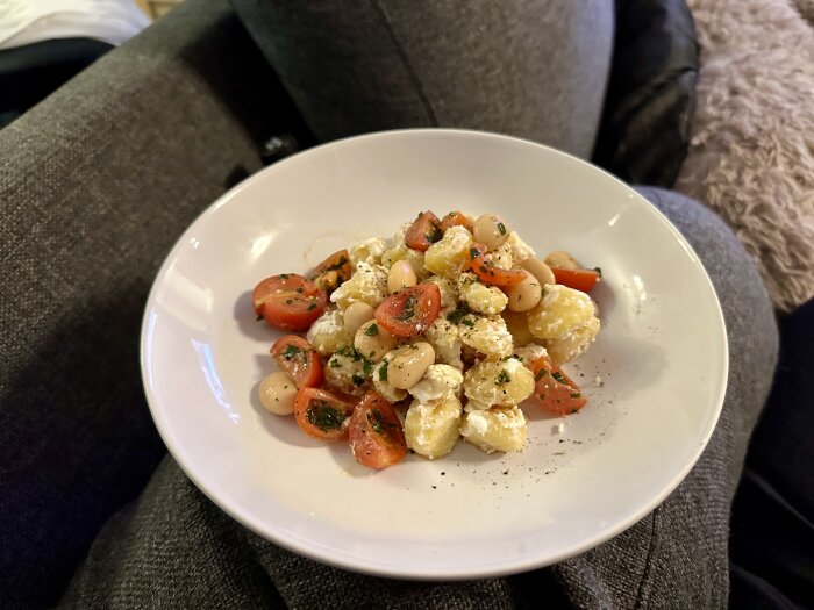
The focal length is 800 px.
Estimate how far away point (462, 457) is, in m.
0.318
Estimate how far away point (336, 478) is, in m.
0.309
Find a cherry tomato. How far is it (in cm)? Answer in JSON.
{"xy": [376, 432], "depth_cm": 31.2}
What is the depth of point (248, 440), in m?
0.318
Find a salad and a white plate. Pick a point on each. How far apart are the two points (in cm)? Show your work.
Salad: pixel (427, 341), depth ≈ 33.2 cm
White plate: pixel (468, 482), depth ≈ 30.7 cm
Offset in the image plane ≈ 5.6 cm
Depth offset = 33.2 - 30.7 = 2.5 cm
Total distance = sqrt(offset in the image plane^2 + depth offset^2) = sqrt(5.6^2 + 2.5^2) = 6.1 cm
